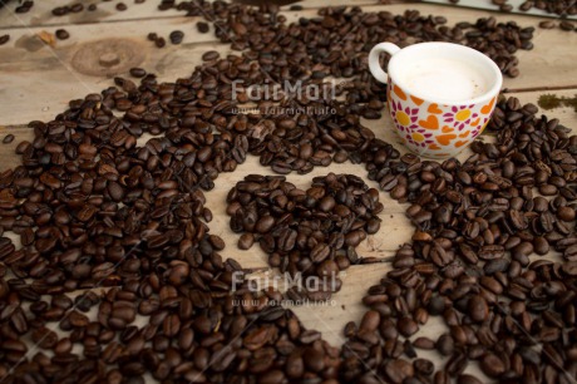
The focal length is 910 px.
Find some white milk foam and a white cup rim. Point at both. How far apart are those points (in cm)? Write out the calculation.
White milk foam: pixel (443, 79), depth ≈ 55.9 cm
White cup rim: pixel (454, 48), depth ≈ 56.9 cm
Offset in the image plane ≈ 2.3 cm
Depth offset = 56.9 - 55.9 = 1.0 cm
Distance = √(offset in the image plane² + depth offset²) = √(2.3² + 1.0²) = 2.5 cm
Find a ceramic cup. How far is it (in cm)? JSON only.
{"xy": [438, 94], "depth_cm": 55.1}
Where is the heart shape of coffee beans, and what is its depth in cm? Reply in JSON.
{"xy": [306, 225], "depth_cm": 52.9}
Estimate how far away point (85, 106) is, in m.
0.606
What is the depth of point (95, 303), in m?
0.499
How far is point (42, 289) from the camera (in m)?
0.499
